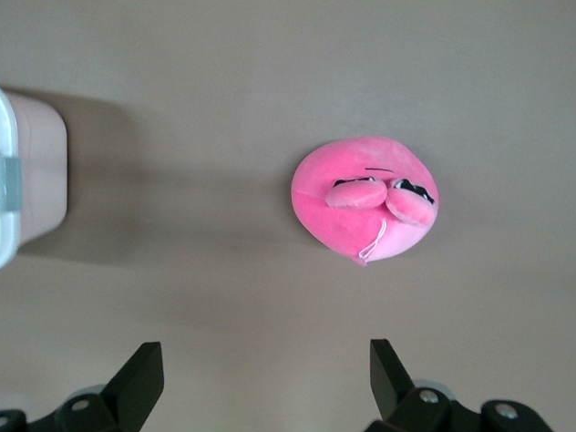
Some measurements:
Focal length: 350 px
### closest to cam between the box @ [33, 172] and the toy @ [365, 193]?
the toy

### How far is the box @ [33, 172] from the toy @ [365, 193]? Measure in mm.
403 millimeters

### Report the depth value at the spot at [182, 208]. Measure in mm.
541 millimeters

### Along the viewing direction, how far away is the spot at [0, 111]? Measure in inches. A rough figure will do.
15 inches

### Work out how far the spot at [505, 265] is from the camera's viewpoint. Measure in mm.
535 millimeters

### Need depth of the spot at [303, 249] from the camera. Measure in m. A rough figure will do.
0.55 meters

